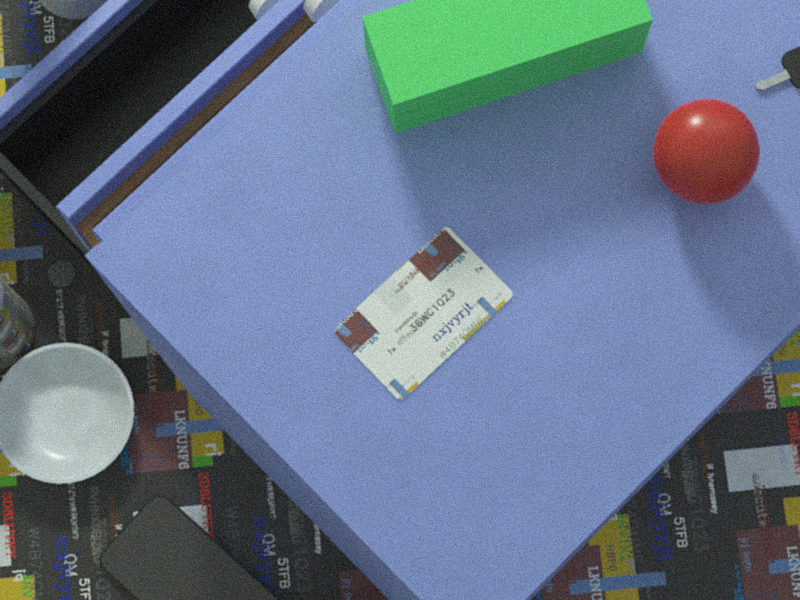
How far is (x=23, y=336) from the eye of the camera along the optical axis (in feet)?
4.818

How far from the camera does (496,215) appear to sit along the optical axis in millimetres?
1036

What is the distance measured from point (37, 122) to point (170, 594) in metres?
0.380

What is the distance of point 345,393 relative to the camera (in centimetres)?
101.6

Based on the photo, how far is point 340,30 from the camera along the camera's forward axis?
1060 millimetres

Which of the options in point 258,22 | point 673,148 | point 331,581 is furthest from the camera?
point 331,581

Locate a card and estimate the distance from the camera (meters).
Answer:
[423,313], 1.024 meters

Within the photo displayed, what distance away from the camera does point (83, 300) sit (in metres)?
1.510

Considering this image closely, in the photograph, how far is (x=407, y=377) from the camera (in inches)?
40.02

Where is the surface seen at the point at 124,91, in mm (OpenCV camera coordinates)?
(-225, -170, 1535)

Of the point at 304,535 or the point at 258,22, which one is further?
the point at 304,535

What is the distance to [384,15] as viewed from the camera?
100.8cm

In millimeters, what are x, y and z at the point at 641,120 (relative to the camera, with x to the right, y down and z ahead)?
(134, -100, 1046)

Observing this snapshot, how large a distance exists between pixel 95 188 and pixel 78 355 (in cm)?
33.3

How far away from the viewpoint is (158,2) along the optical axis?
146.8cm

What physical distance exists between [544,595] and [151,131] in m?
0.508

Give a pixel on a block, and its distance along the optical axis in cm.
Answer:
(491, 49), 100.3 cm

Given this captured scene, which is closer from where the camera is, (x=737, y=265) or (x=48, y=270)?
(x=737, y=265)

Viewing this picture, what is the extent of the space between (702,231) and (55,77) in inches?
24.14
